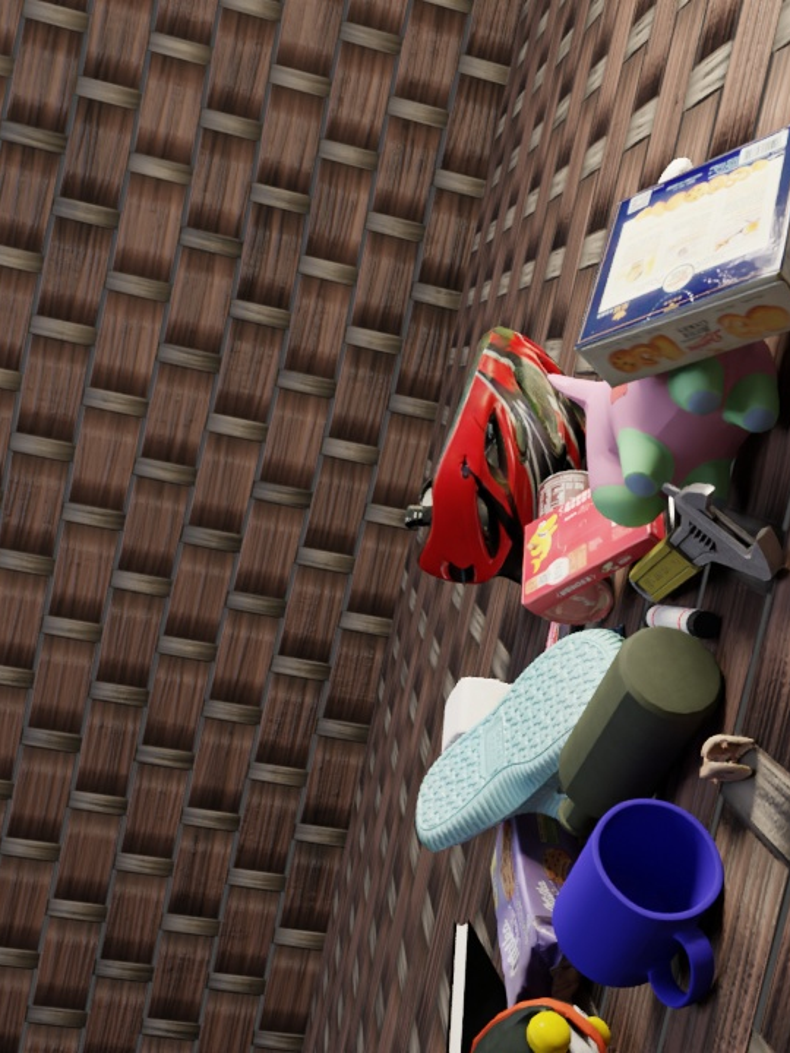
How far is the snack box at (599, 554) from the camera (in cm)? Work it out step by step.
Endpoints: (526, 535), (665, 535)
Physical size: about 11.2 cm
Apparent size = 665 - 526 = 139 px
Focal length: about 1340 px
Depth = focal length * physical size / apparent size = 1340 * 11.2 / 139 = 108.0 cm
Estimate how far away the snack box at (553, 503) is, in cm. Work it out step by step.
Endpoints: (571, 470), (581, 625)
Physical size: about 13.6 cm
Apparent size = sqrt((581 - 571)^2 + (625 - 470)^2) = 155 px
Depth = focal length * physical size / apparent size = 1340 * 13.6 / 155 = 117.6 cm
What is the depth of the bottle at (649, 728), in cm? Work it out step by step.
Endpoints: (693, 636), (579, 832)
Physical size: about 15.3 cm
Apparent size = sqrt((693 - 579)^2 + (832 - 636)^2) = 227 px
Depth = focal length * physical size / apparent size = 1340 * 15.3 / 227 = 90.3 cm
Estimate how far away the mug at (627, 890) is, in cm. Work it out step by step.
Endpoints: (668, 802), (668, 1007)
Physical size: about 12.1 cm
Apparent size = 1007 - 802 = 205 px
Depth = focal length * physical size / apparent size = 1340 * 12.1 / 205 = 79.1 cm
